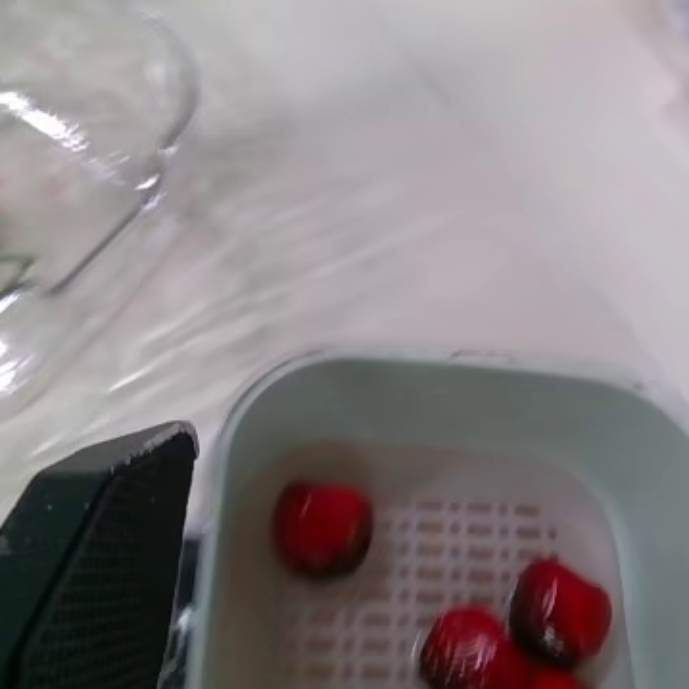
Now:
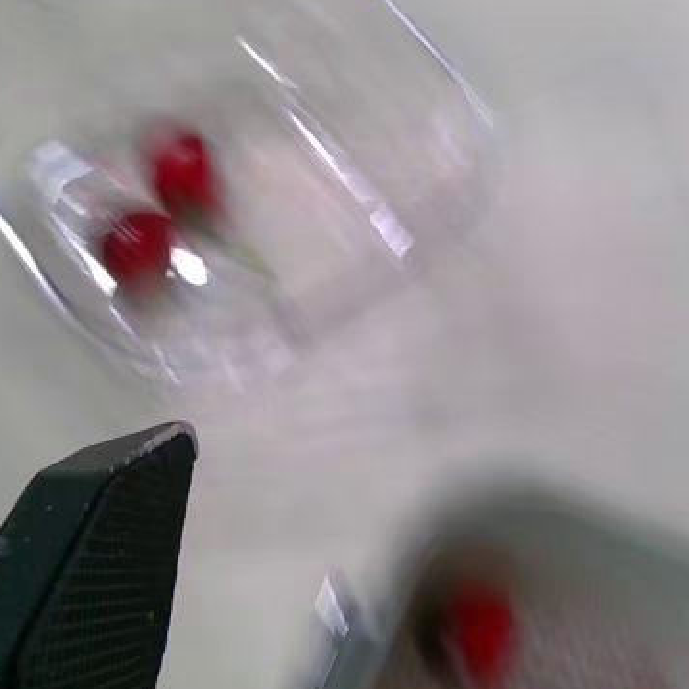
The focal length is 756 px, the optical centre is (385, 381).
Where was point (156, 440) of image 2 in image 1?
on the gripper
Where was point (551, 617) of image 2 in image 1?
[418, 487]
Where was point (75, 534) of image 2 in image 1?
on the gripper
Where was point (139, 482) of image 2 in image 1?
on the gripper
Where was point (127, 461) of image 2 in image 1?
on the gripper
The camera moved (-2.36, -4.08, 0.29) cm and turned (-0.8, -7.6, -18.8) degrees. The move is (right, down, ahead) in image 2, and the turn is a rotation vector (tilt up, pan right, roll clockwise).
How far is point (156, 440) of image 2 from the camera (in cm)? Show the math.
Match in image 1: it moves with the camera, so can't triangulate
Depth by eye ≈ 8.8 cm
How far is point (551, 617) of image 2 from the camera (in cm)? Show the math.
Match in image 1: (418, 487)
Lens distortion: small
Corrected for the turn = (418, 487) rotated by (0.8, 7.6, 18.8) degrees = (483, 499)
Disparity in y = 499 - 617 = -118 px
Pixels from centre = 499 - 381 = 118 px
Depth = (focal length × move down - pixels from centre × move ahead) / disparity = (756 × (-4.08) - 118 × 0.29) / (-118) = (-3084.48 - 34.22) / (-118) = -3118.7 / (-118) = 26.4 cm
